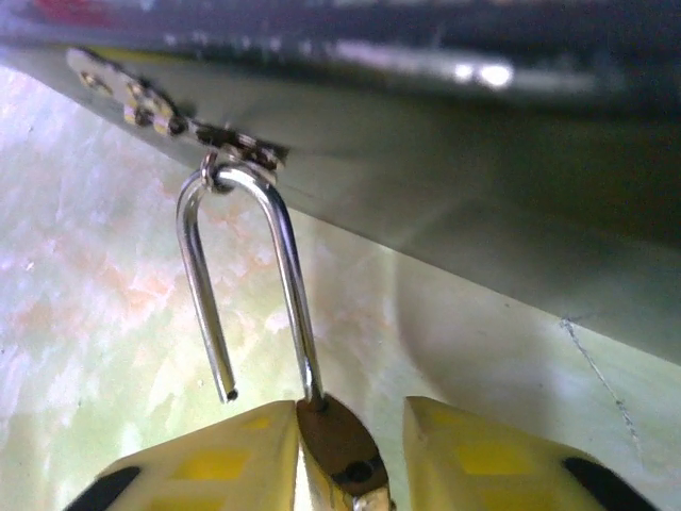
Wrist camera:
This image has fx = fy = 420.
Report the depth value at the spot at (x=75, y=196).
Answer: 0.231 m
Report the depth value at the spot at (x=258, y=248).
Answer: 0.146 m
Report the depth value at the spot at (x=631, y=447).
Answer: 0.079 m
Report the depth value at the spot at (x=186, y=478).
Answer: 0.064 m
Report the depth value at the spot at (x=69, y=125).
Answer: 0.266 m
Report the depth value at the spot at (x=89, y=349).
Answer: 0.180 m
